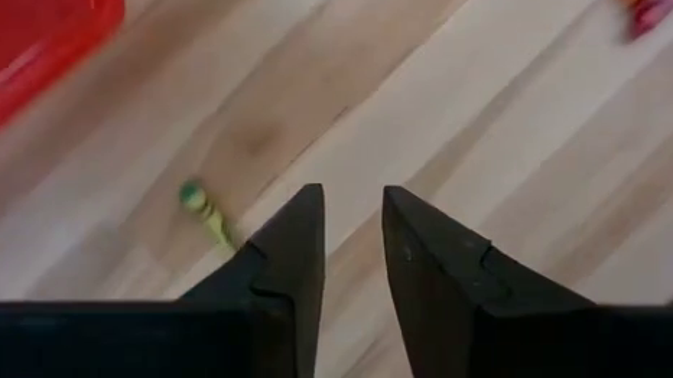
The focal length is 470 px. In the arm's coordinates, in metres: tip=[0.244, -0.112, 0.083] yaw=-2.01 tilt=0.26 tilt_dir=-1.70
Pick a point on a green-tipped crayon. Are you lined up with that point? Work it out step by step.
Green-tipped crayon: at (202, 211)
Where the gripper would land: (284, 114)
Error right in the picture ≈ -0.036 m
Error up in the picture ≈ -0.041 m
Picture right, in the arm's axes = (cos(yaw), sin(yaw)) = (cos(-2.01), sin(-2.01)) = (-0.425, -0.905)
Picture up, in the arm's axes = (-sin(yaw), cos(yaw)) = (0.905, -0.425)
Move = error right · picture right + error up · picture up = -0.036 · (-0.425, -0.905) + (-0.041) · (0.905, -0.425) = (-0.022, 0.050) m
New position = tip + move = (0.244, -0.112) + (-0.022, 0.050) = (0.222, -0.062) m
Distance to move = √((-0.022)² + 0.050²) = 0.055 m
Lined up (within 0.02 m)? 0.055 ≥ 0.02, so no
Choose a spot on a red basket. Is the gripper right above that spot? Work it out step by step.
Red basket: at (19, 19)
Where the gripper would land: (284, 114)
Error right in the picture ≈ -0.094 m
Error up in the picture ≈ 0.040 m
Picture right, in the arm's axes = (cos(yaw), sin(yaw)) = (cos(-2.01), sin(-2.01)) = (-0.425, -0.905)
Picture up, in the arm's axes = (-sin(yaw), cos(yaw)) = (0.905, -0.425)
Move = error right · picture right + error up · picture up = -0.094 · (-0.425, -0.905) + 0.040 · (0.905, -0.425) = (0.076, 0.068) m
New position = tip + move = (0.244, -0.112) + (0.076, 0.068) = (0.320, -0.044) m
Distance to move = √(0.076² + 0.068²) = 0.102 m
Lined up (within 0.02 m)? 0.102 ≥ 0.02, so no
